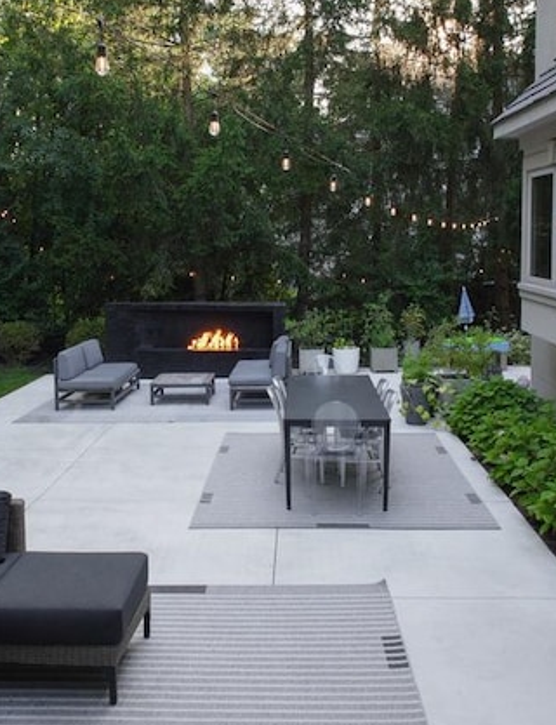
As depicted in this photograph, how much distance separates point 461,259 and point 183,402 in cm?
825

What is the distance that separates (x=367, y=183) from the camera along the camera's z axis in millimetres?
21184

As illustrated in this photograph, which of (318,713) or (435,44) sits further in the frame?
(435,44)

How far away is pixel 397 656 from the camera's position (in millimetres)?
5953

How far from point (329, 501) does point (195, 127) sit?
493 inches

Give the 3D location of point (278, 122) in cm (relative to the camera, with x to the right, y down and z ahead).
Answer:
(-1, -458, 2070)

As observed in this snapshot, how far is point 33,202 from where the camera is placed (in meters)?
20.8

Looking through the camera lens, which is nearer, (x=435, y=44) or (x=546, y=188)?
(x=546, y=188)

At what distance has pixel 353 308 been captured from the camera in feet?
70.9

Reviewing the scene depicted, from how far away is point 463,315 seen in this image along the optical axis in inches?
749

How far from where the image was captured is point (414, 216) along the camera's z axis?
70.8ft

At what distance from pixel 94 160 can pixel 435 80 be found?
715 cm

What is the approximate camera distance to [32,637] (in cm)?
521

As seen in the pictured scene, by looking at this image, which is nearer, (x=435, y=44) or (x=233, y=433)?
(x=233, y=433)

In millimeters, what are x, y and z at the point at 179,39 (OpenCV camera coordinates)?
(-1948, -6298, 21019)

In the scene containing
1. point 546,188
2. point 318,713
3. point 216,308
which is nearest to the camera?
point 318,713

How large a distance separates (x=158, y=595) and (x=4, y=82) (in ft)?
52.1

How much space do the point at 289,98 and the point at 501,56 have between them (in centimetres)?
408

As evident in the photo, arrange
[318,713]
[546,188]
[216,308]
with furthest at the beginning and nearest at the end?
[216,308] > [546,188] > [318,713]

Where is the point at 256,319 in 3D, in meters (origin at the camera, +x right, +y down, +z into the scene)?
(-0.40, -0.75, 18.68)

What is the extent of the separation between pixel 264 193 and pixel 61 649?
16.3m

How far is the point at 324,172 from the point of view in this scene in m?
20.9

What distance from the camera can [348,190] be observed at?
20966 millimetres
